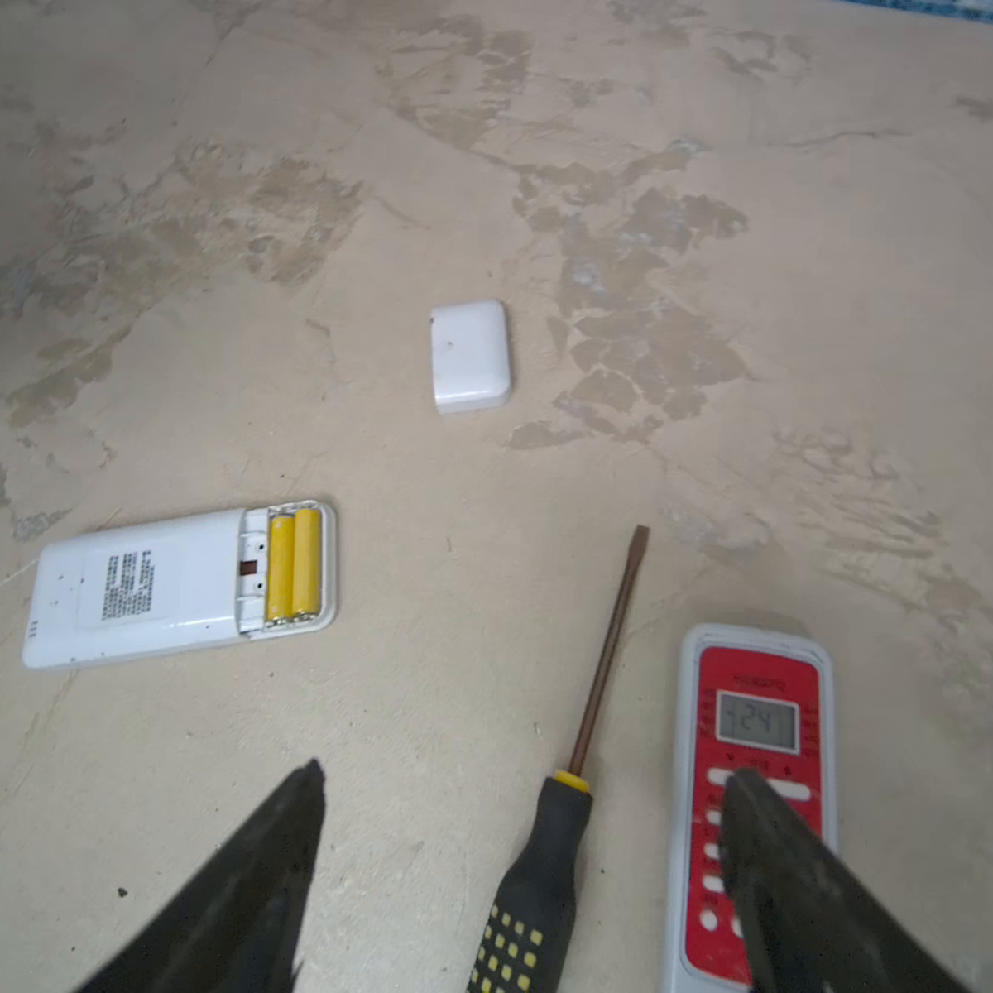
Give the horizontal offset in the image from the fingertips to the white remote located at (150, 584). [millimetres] 155 mm to the left.
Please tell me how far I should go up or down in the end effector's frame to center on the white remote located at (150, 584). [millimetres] 52 mm down.
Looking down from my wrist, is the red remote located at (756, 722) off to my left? No.
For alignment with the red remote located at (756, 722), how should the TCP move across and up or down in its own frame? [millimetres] 84 mm to the right, 70 mm down.
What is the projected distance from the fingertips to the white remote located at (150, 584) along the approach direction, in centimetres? Approx. 13.4 cm.
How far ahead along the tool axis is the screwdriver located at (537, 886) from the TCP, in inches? Approx. 1.8 in.
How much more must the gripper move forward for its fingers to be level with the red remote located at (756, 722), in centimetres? Approx. 8.0 cm.
